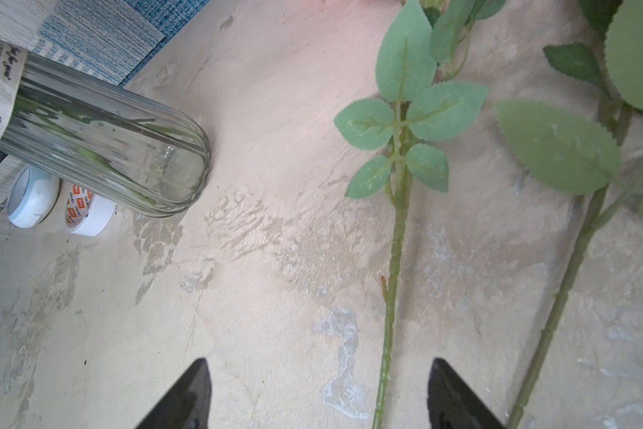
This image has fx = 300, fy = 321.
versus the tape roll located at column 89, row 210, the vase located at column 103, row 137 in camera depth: closer
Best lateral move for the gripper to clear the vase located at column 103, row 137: right.
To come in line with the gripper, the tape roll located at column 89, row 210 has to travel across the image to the right.
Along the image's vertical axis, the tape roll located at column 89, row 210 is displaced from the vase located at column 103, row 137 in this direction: down.
